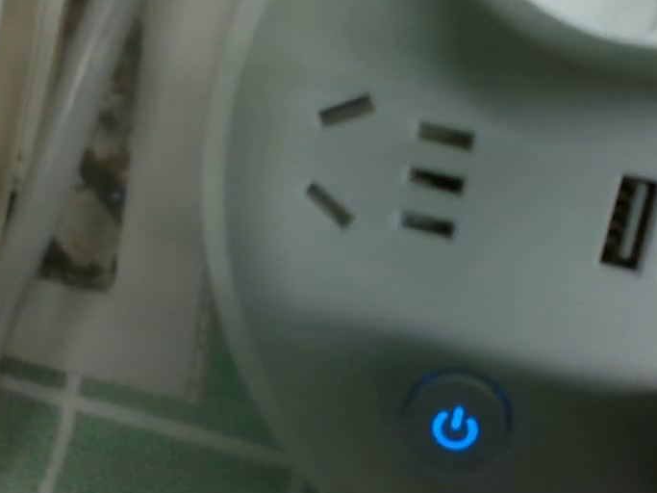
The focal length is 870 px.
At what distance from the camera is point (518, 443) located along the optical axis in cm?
12.6

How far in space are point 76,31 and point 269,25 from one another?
0.036 m

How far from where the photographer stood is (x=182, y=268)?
161 millimetres

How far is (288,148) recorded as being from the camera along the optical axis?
4.90 inches

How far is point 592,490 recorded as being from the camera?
0.125 metres

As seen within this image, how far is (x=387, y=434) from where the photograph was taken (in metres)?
0.131

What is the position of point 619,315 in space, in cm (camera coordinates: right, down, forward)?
(4.0, 1.0, 11.8)

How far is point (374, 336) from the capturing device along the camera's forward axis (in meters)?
0.128

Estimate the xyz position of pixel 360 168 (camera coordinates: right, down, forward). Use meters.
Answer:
(0.004, -0.011, 0.122)

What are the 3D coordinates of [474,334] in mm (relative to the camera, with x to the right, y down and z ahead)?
(21, 13, 123)

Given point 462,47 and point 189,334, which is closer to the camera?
point 462,47

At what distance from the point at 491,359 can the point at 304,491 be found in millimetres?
63

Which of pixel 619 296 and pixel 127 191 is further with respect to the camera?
pixel 127 191

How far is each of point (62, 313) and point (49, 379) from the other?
19mm

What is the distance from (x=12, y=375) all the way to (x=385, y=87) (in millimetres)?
104

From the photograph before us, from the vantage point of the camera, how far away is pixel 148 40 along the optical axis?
0.496 feet

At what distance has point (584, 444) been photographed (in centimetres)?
12.4

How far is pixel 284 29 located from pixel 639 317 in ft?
0.207

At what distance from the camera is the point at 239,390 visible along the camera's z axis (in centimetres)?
17.0

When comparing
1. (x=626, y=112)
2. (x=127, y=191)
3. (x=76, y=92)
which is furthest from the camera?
(x=127, y=191)

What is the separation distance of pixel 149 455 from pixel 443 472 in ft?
0.231

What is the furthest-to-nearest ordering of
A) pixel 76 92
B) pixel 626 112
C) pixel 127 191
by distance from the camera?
pixel 127 191 > pixel 76 92 > pixel 626 112

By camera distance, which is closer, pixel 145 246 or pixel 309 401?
pixel 309 401
